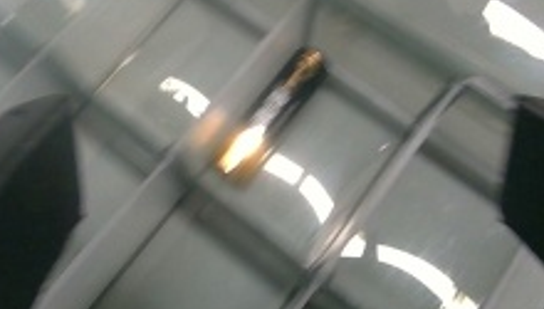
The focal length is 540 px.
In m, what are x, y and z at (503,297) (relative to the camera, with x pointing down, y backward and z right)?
(0.043, -0.172, 0.069)

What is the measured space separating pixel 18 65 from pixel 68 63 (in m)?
0.043

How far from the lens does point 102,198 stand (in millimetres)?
176

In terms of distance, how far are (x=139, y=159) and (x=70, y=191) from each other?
0.297 ft

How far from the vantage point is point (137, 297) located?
0.552ft

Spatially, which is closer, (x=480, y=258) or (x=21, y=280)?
(x=21, y=280)

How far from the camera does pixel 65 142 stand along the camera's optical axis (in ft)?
0.282

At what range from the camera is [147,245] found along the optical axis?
172 millimetres

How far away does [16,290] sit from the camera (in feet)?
0.234

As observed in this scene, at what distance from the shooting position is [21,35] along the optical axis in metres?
0.189

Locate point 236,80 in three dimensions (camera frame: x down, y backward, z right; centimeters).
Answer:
(-2.0, -14.6, -1.0)

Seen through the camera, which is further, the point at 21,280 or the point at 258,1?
the point at 258,1

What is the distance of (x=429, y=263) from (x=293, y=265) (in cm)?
4.2

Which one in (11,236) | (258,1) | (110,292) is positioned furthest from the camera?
(258,1)

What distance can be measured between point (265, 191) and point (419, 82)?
58 mm

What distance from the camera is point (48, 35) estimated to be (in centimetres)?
19.0

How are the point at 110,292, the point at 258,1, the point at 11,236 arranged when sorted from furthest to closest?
the point at 258,1
the point at 110,292
the point at 11,236

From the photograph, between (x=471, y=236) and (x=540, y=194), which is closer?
(x=540, y=194)

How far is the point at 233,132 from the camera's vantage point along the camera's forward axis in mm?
170

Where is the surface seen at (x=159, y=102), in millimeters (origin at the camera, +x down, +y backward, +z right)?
(-18, -184, -39)

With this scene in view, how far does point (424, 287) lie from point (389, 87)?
0.063 m

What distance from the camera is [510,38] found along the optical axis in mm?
190
